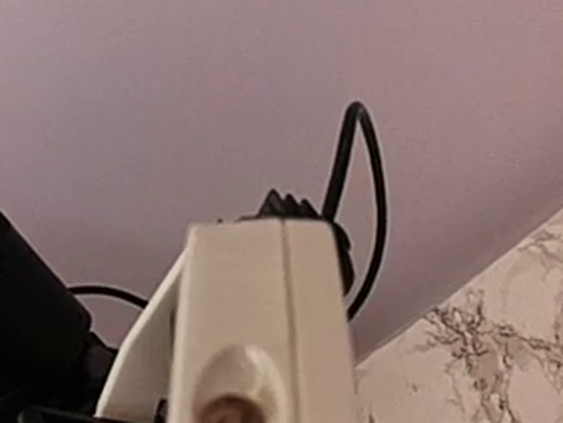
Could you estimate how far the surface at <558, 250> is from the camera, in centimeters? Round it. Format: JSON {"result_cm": 66}
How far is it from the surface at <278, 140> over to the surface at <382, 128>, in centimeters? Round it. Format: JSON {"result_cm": 11}
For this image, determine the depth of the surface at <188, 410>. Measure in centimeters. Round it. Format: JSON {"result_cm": 7}
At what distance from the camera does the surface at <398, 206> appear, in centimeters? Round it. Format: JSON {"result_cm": 74}
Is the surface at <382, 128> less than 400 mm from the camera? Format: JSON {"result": false}
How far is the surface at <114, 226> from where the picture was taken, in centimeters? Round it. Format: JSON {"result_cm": 68}
